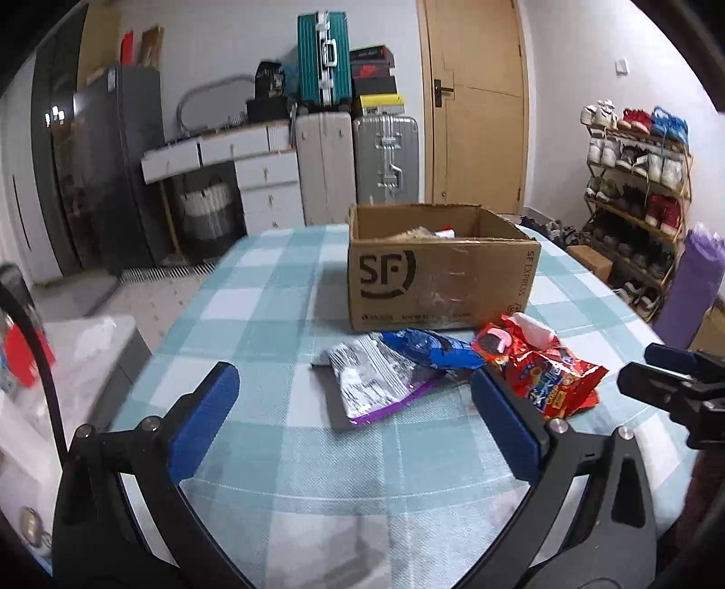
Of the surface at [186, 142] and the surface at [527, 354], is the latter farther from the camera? no
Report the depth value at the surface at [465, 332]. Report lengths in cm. 31 centimeters
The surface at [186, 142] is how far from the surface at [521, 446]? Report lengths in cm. 189 centimeters
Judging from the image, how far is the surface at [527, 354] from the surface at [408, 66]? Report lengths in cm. 228 centimeters
